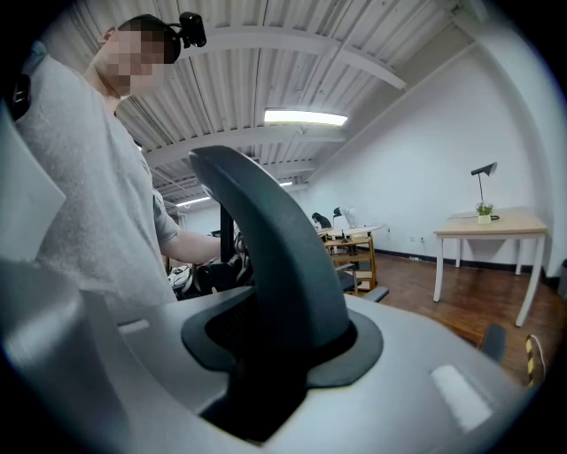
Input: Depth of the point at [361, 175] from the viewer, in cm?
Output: The camera is 262.3 cm from the point at [361, 175].
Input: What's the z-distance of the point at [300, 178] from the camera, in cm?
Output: Roughly 502.1 cm from the viewpoint.
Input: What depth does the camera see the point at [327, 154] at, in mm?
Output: The point at [327, 154] sits about 3394 mm away.
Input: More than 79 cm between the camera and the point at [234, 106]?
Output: Yes.
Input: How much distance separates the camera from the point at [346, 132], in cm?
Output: About 248.0 cm.
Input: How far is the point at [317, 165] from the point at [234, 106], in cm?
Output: Approximately 304.6 cm.
